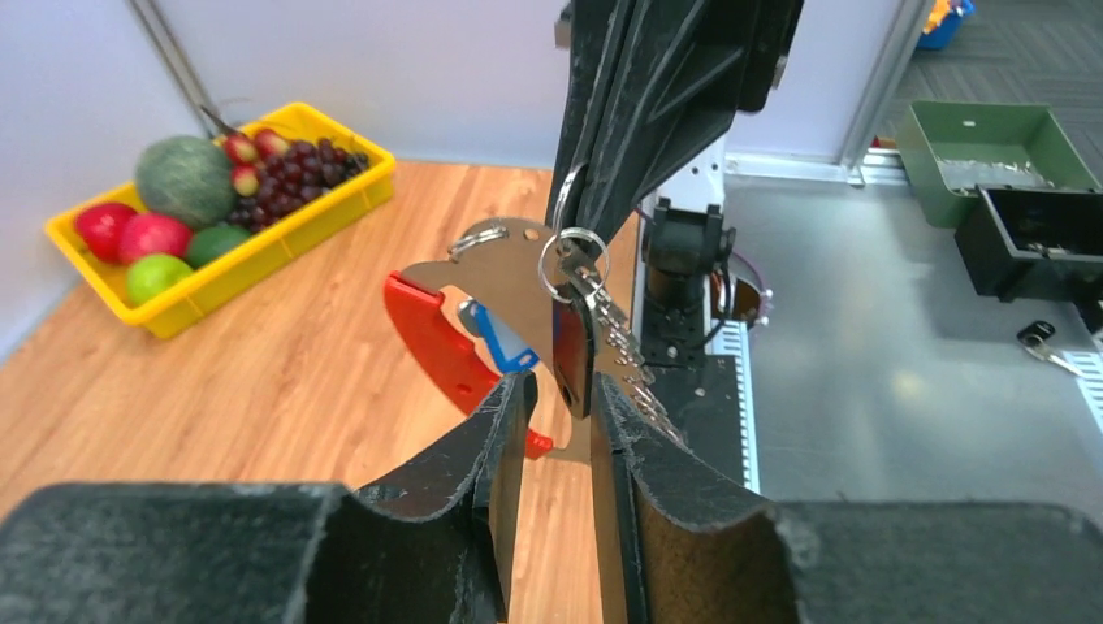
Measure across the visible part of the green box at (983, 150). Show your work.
Actual size ≈ 21.4 cm
Edges: (907, 172), (1061, 129)
Apparent size = √((1061 - 907)² + (172 - 129)²) = 160 px
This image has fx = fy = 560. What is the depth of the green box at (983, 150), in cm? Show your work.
Depth = focal length · actual size / apparent size = 560 · 21.4 / 160 = 74.9 cm
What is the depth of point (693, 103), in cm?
17.7
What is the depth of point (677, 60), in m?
0.150
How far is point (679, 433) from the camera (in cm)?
55.3
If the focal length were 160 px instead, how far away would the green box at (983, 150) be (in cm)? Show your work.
Depth = focal length · actual size / apparent size = 160 · 21.4 / 160 = 21.4 cm
